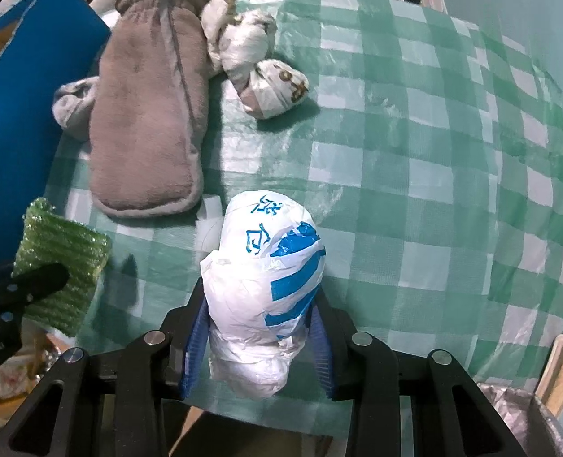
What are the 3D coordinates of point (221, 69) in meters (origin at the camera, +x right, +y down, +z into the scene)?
(-0.045, -0.125, 0.188)

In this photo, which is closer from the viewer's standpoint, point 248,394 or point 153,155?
point 248,394

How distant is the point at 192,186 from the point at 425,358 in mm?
152

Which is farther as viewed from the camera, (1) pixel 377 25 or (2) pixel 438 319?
(1) pixel 377 25

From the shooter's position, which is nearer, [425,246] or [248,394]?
[248,394]

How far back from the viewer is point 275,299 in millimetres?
87

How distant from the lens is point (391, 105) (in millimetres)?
181

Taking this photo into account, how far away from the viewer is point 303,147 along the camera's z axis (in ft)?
0.605

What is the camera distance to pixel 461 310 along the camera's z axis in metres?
0.162

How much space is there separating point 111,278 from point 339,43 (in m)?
0.268

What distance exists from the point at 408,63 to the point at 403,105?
45 millimetres

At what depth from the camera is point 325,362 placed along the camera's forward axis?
78 mm

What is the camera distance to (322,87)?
0.615 ft

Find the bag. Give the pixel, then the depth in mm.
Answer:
(264, 282), 85 mm

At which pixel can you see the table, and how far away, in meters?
(426, 197), 0.173 meters

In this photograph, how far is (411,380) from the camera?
0.067 m

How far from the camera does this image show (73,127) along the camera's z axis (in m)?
0.173

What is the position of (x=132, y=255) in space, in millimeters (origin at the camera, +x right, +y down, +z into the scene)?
(-112, 21, 188)

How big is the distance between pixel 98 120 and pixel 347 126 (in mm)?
187
